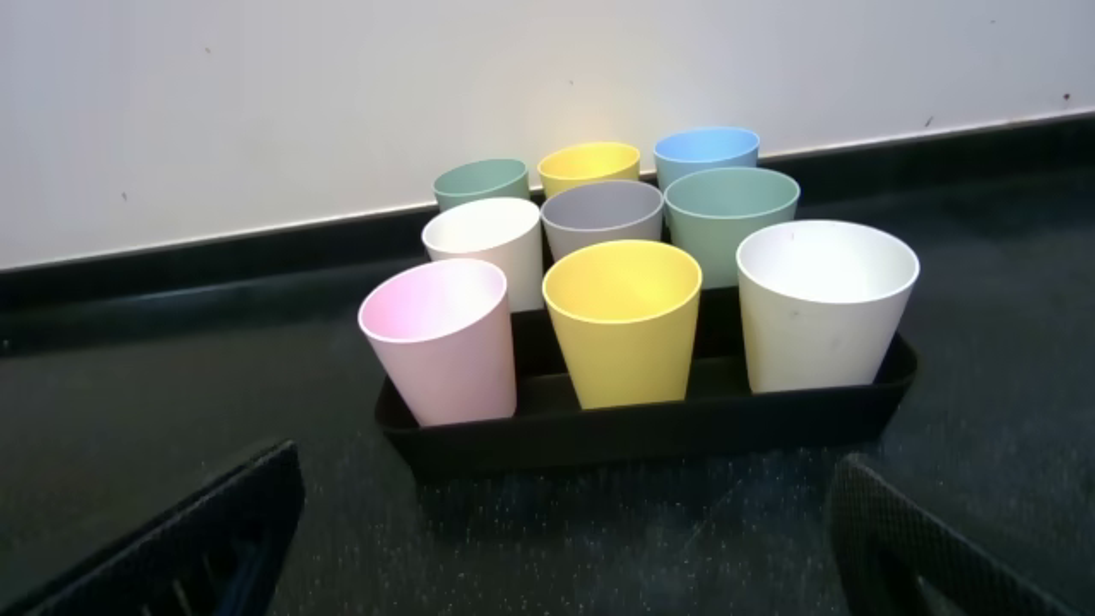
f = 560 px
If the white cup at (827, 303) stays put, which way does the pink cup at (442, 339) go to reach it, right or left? right
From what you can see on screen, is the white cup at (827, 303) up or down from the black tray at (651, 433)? up
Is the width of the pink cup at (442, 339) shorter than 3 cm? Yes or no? no
